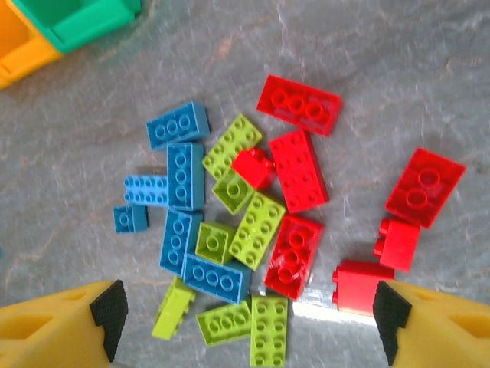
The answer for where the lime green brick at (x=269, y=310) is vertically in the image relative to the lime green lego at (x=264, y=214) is down.
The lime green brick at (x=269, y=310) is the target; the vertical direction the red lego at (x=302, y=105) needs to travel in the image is down.
